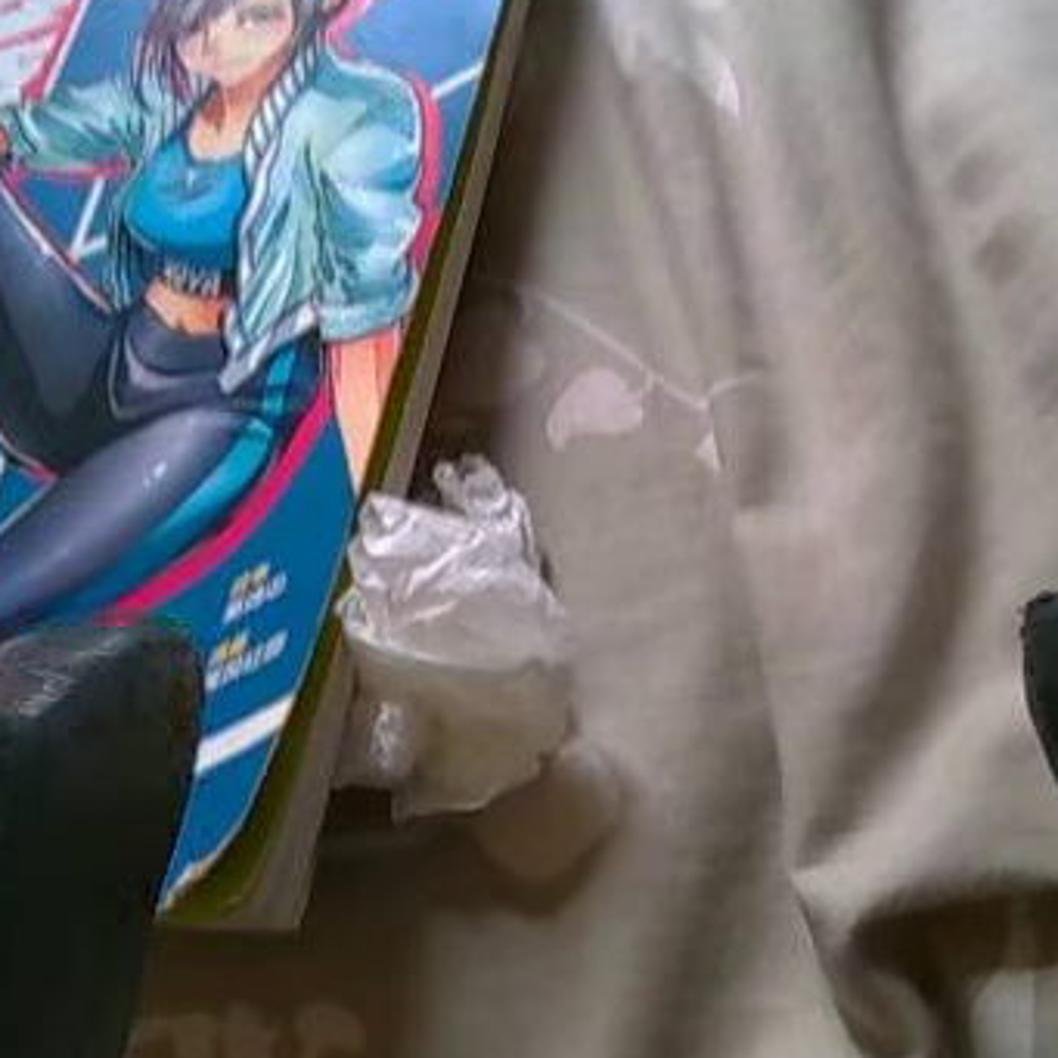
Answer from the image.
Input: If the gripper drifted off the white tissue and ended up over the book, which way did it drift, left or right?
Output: left
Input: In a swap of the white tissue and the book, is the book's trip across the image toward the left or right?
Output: right
